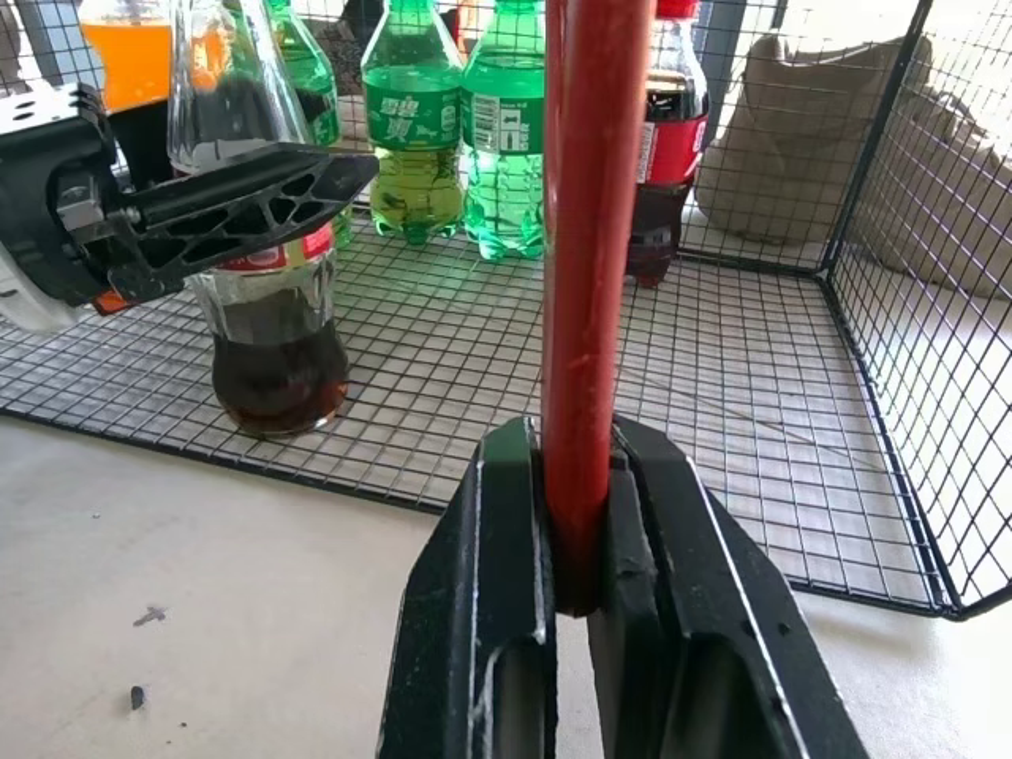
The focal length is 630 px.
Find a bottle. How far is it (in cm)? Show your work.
Pixel: (413, 67)
Edges: (368, 123), (459, 121)
Apparent span = √((459 − 368)² + (123 − 121)²) = 91 px
Physical span ≈ 5.1 cm
Depth = focal length × physical span / apparent span = 630 × 5.1 / 91 = 35.3 cm
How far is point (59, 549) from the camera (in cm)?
21.1
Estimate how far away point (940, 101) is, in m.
0.329
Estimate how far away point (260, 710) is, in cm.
17.1
